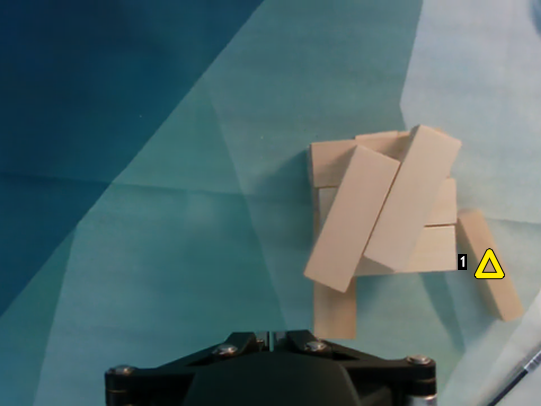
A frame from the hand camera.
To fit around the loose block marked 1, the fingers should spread 2.0cm.
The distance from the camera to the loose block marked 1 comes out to 33.5cm.
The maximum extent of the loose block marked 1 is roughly 7.9cm.
